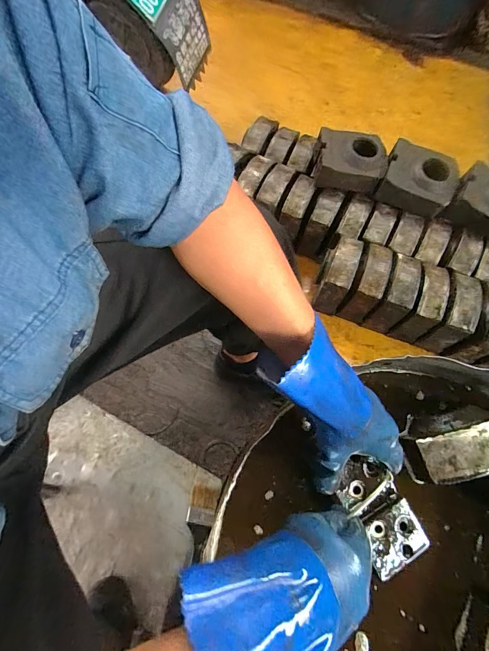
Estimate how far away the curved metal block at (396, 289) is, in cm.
87.0
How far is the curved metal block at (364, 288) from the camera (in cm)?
87.6
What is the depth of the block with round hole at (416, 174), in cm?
86.4
